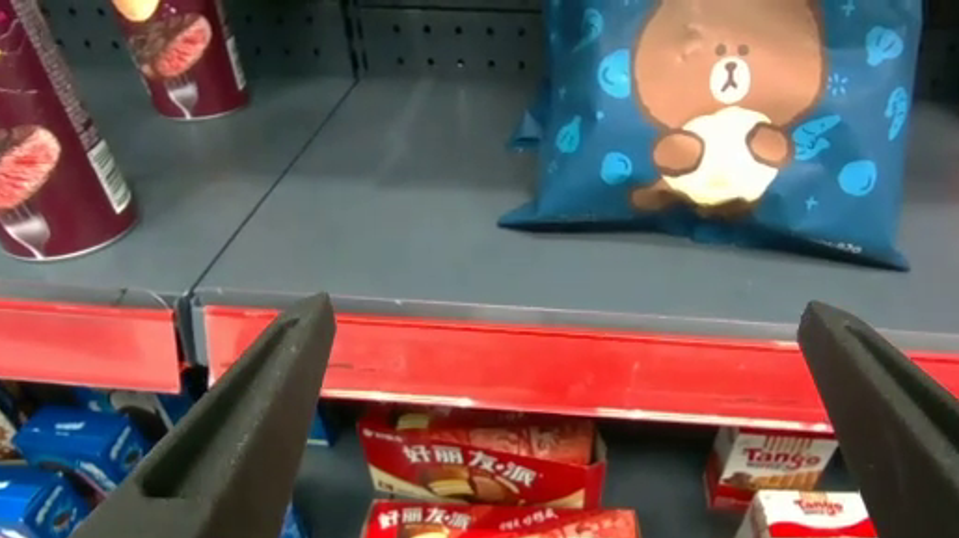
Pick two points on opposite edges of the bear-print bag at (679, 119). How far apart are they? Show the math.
Actual size ≈ 17.4 cm
Endpoints: (538, 111), (906, 134)
Apparent size = √((906 - 538)² + (134 - 111)²) = 369 px
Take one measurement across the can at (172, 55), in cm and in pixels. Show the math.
Actual size ≈ 6.7 cm
Endpoints: (138, 68), (231, 36)
Apparent size = √((231 - 138)² + (68 - 36)²) = 98 px
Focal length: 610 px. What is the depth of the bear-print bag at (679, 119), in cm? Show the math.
Depth = focal length · actual size / apparent size = 610 · 17.4 / 369 = 28.8 cm
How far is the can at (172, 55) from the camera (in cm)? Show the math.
Depth = focal length · actual size / apparent size = 610 · 6.7 / 98 = 41.7 cm
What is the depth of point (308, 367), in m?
0.109
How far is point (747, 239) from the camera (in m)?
0.309
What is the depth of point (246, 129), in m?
0.438
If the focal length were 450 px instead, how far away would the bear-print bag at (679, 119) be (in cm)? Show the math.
Depth = focal length · actual size / apparent size = 450 · 17.4 / 369 = 21.2 cm
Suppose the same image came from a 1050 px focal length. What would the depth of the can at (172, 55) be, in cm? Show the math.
Depth = focal length · actual size / apparent size = 1050 · 6.7 / 98 = 71.8 cm
